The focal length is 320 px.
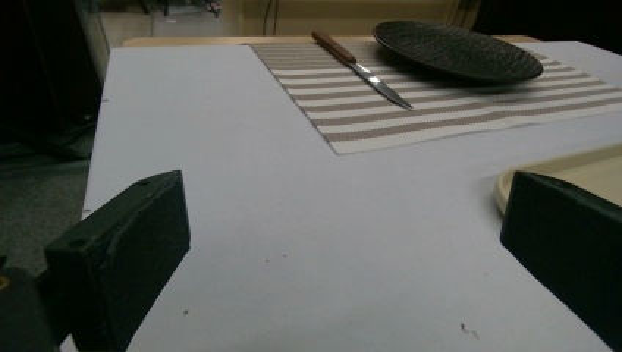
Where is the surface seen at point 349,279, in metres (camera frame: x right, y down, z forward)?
(0.019, 0.049, 0.152)

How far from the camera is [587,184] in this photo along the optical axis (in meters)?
0.233

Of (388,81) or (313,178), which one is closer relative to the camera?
(313,178)

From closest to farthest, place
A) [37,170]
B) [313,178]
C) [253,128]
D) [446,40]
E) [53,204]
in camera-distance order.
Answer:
[313,178] → [253,128] → [446,40] → [53,204] → [37,170]

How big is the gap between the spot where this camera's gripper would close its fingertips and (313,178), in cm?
9.5

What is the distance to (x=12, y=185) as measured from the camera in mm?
1058

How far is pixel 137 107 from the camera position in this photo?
247mm

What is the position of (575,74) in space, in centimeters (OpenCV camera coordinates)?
(37.9, -14.7, 45.3)

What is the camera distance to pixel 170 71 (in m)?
0.302

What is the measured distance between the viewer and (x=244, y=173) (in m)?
0.202

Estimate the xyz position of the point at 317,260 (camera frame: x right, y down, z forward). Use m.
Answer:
(0.003, 0.042, 0.158)

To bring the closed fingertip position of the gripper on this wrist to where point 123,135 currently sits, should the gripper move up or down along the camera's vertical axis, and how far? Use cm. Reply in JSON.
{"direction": "up", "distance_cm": 3.0}

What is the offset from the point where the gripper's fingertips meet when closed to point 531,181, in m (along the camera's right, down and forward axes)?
(0.049, -0.001, -0.028)

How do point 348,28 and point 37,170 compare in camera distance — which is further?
point 348,28

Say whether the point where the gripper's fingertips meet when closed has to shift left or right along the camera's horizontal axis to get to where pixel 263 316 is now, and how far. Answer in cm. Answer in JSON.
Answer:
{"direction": "left", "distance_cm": 3.0}

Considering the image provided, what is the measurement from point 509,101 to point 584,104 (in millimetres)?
102

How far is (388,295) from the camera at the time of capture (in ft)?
0.485

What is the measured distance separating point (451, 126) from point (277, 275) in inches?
8.36

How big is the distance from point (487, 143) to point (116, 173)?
28.0 cm

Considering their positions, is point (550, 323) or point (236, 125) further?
point (236, 125)

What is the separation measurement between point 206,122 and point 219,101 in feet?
0.109

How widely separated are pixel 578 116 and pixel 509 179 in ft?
0.677

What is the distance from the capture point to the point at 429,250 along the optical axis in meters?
0.171

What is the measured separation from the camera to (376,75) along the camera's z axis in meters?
0.355

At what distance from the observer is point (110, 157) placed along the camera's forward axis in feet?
0.654

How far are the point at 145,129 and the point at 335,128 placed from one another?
140 millimetres

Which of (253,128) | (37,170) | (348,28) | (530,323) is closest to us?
(530,323)
